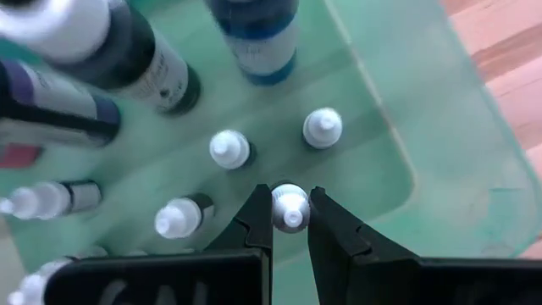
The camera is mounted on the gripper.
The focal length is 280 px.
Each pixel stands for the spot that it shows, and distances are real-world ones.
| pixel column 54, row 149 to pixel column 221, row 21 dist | 14 cm |
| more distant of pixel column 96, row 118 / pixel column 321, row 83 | pixel column 321, row 83 |
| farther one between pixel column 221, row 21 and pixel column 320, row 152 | pixel column 320, row 152 |
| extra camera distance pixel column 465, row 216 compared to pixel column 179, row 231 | 3 cm |
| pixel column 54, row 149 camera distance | 17 cm |
